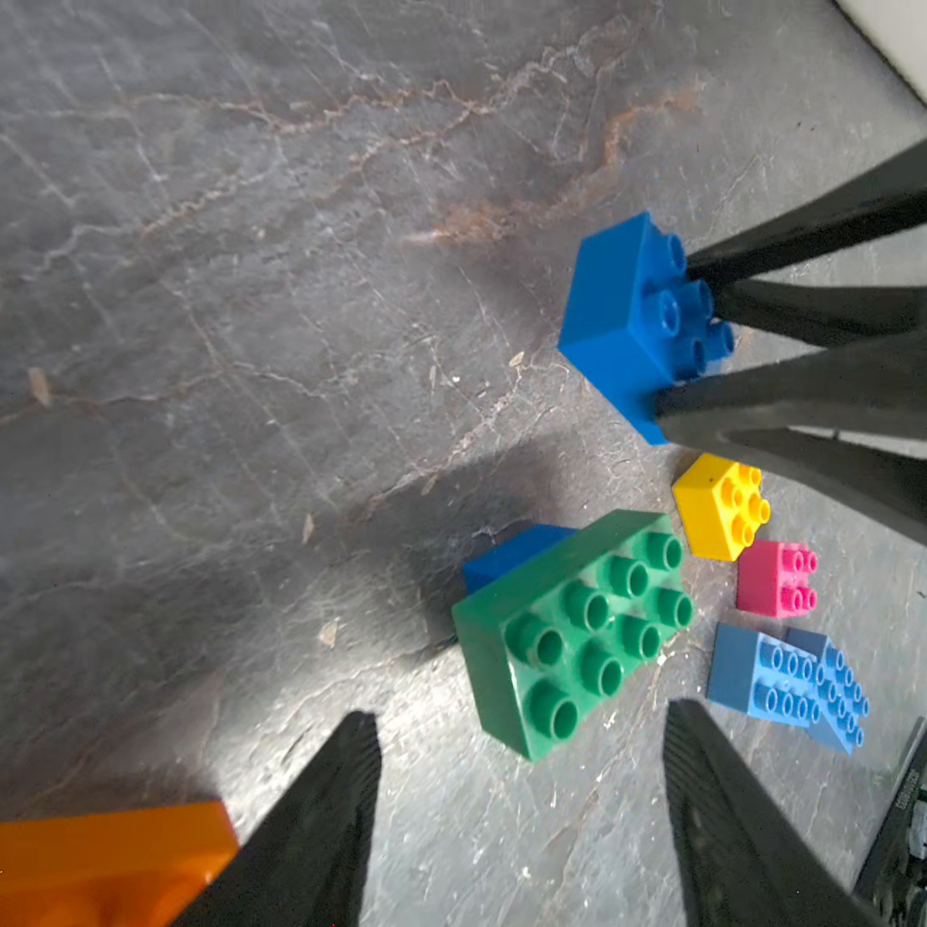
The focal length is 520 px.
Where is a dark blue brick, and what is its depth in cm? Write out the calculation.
Location: (512, 550)
Edge pixels: (464, 581), (560, 526)
Size in the image = √((560 − 464)² + (581 − 526)²) = 111 px
Actual size ≈ 3.2 cm
Distance from the camera = focal length × actual size / size in the image = 520 × 3.2 / 111 = 15.0 cm
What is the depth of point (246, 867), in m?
0.064
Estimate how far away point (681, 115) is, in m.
0.223
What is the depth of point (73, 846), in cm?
8.6
